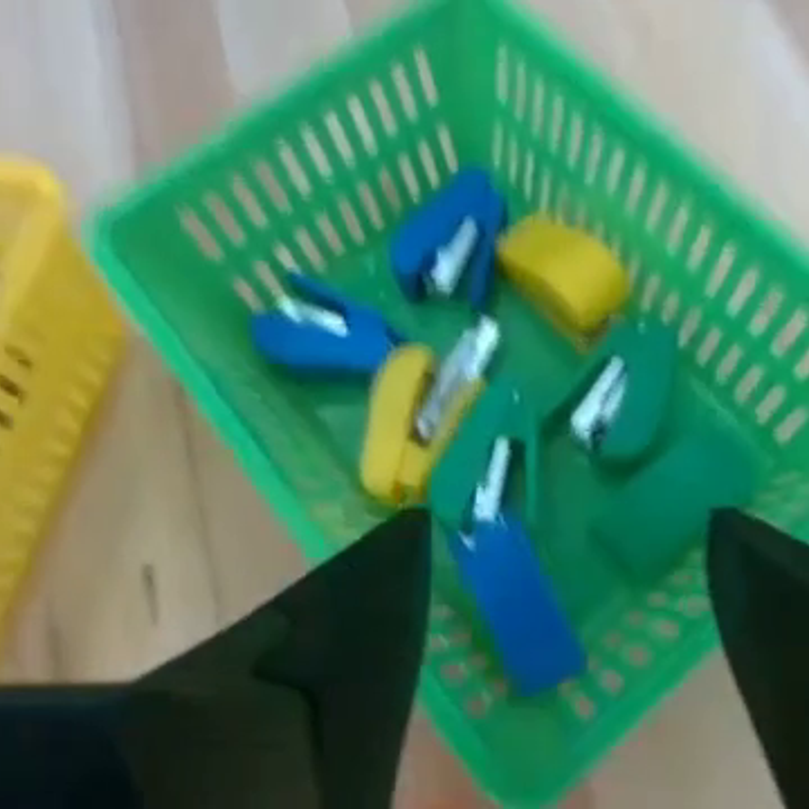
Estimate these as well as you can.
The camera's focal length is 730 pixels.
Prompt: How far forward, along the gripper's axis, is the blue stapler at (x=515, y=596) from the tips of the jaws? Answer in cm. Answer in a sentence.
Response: For the fingertips to be even with the blue stapler at (x=515, y=596), the arm must advance 3.7 cm.

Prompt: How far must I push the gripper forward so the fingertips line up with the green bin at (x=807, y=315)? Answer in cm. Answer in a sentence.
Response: The remaining forward travel before the fingers are even with the green bin at (x=807, y=315) is 5.3 cm.

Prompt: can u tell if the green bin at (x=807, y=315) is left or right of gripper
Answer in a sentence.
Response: Aligning the TCP with the green bin at (x=807, y=315) requires a shift to the right.

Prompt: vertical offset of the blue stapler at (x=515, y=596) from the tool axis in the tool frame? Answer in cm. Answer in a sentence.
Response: The TCP, moving up or down in the gripper's own frame to center on the blue stapler at (x=515, y=596), needs to go 3.5 cm down.

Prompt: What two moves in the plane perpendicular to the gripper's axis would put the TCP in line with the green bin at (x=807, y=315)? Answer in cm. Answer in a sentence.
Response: The sideways and vertical offset from the gripper's axis to the green bin at (x=807, y=315) is 5.2 cm right and 2.3 cm up.

